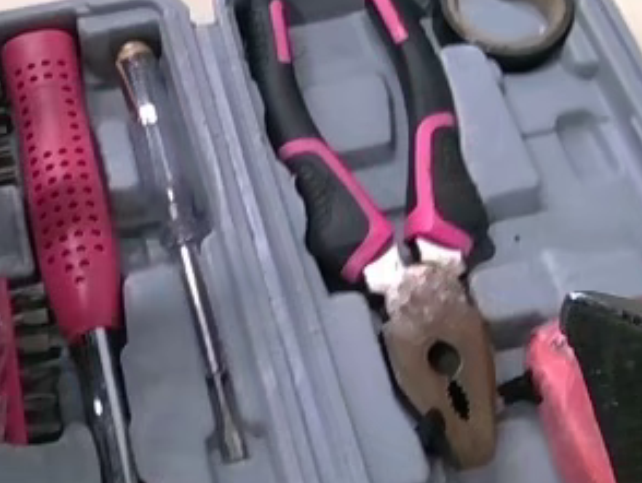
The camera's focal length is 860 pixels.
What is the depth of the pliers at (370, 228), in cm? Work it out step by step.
Actual size ≈ 5.0 cm
Edges: (307, 246), (480, 198)
Apparent size = √((480 - 307)² + (246 - 198)²) = 180 px
Depth = focal length × actual size / apparent size = 860 × 5.0 / 180 = 23.9 cm
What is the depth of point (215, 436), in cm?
21.2
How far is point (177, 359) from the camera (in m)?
0.222
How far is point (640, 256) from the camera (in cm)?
22.9
